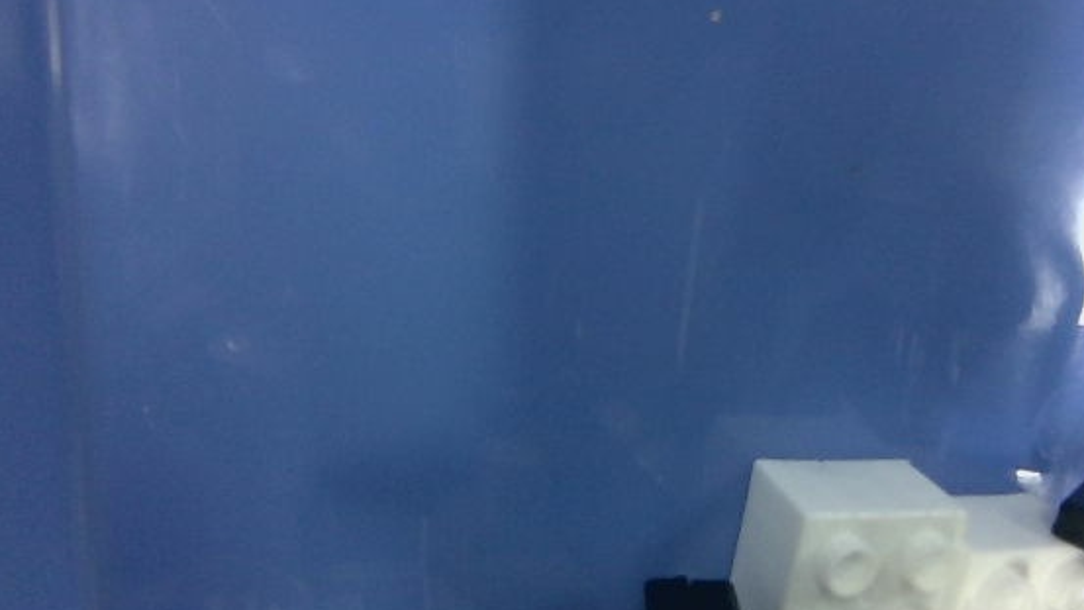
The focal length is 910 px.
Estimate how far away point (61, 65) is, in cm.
11.4
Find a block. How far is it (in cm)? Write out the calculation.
Pixel: (849, 561)
Edge pixels: (734, 569), (961, 569)
Size in the image = 961 − 734 = 227 px
Physical size ≈ 3.9 cm
Depth = focal length × physical size ÷ size in the image = 910 × 3.9 ÷ 227 = 15.6 cm
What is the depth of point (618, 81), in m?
0.136
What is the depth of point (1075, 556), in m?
0.167
